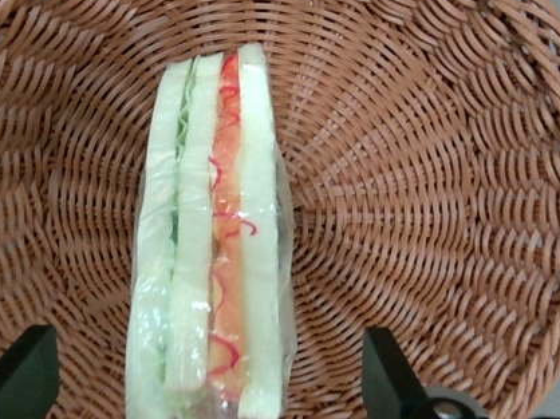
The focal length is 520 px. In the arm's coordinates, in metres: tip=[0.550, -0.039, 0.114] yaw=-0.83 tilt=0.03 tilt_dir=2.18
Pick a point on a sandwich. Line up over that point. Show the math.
Sandwich: pixel (212, 257)
Spot straight below the gripper: (214, 335)
Error right in the picture ≈ -0.002 m
Error up in the picture ≈ 0.021 m
Picture right, in the arm's axes = (cos(yaw), sin(yaw)) = (cos(-0.83), sin(-0.83)) = (0.675, -0.738)
Picture up, in the arm's axes = (-sin(yaw), cos(yaw)) = (0.738, 0.675)
Move = error right × picture right + error up × picture up = -0.002 × (0.675, -0.738) + 0.021 × (0.738, 0.675) = (0.014, 0.016) m
Target = tip + move = (0.550, -0.039) + (0.014, 0.016) = (0.564, -0.023) m
Distance to move = √(0.014² + 0.016²) = 0.021 m
Lined up already (within 0.02 m)? 0.021 ≥ 0.02, so no
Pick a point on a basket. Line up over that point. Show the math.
Basket: pixel (450, 163)
Spot straight below the gripper: (214, 335)
Error right in the picture ≈ 0.106 m
Error up in the picture ≈ 0.039 m
Picture right, in the arm's axes = (cos(yaw), sin(yaw)) = (cos(-0.83), sin(-0.83)) = (0.675, -0.738)
Picture up, in the arm's axes = (-sin(yaw), cos(yaw)) = (0.738, 0.675)
Move = error right × picture right + error up × picture up = 0.106 × (0.675, -0.738) + 0.039 × (0.738, 0.675) = (0.100, -0.052) m
Target = tip + move = (0.550, -0.039) + (0.100, -0.052) = (0.650, -0.091) m
Distance to move = √(0.100² + (-0.052)²) = 0.113 m
Lined up already (within 0.02 m)? 0.113 ≥ 0.02, so no
